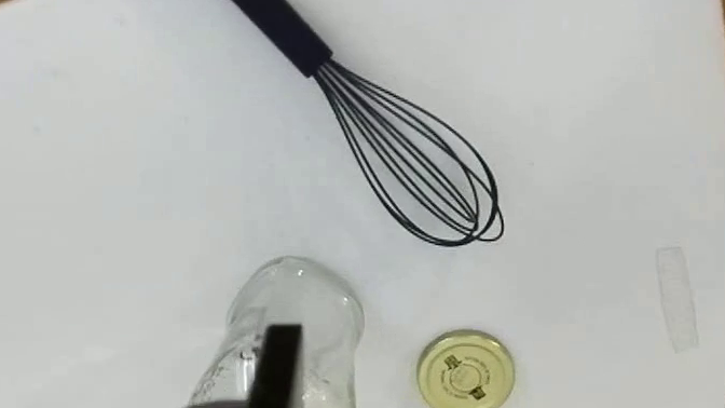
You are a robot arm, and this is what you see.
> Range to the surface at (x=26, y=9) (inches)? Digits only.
19.3
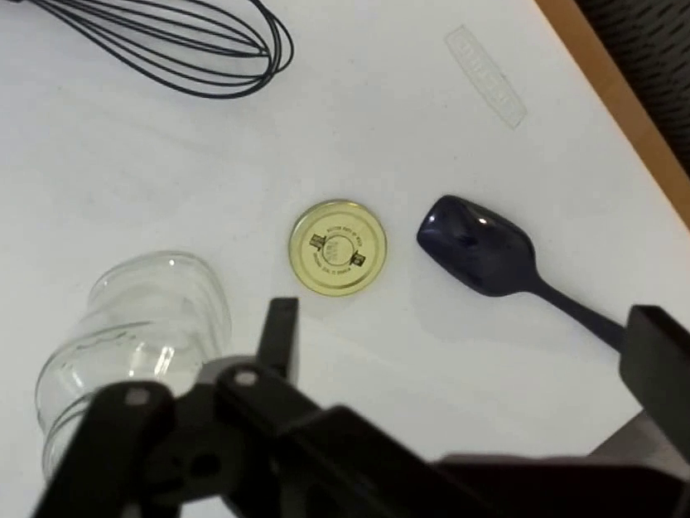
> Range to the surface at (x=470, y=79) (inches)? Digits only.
15.5
